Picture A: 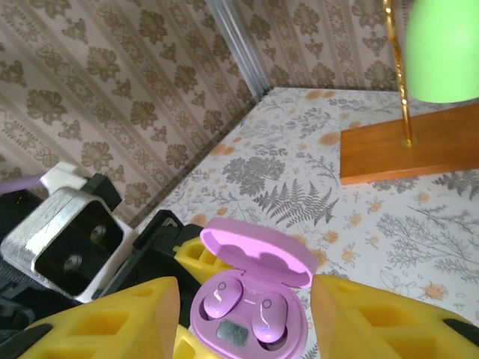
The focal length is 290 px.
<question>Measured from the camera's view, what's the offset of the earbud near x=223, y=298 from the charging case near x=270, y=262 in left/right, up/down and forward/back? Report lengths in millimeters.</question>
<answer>Left by 23 mm, then down by 15 mm, then back by 9 mm</answer>
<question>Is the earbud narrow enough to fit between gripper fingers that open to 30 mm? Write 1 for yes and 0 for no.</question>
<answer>1</answer>
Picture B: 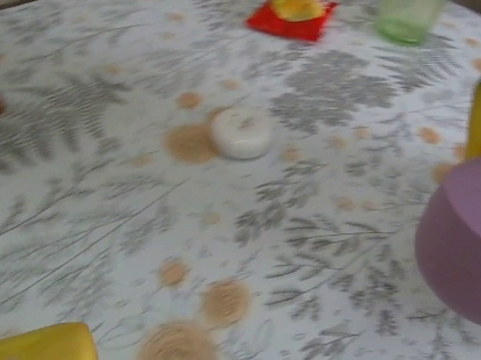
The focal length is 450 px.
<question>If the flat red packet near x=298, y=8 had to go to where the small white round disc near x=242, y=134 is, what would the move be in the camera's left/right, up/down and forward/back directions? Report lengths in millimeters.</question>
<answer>Left by 40 mm, then down by 159 mm, then back by 167 mm</answer>
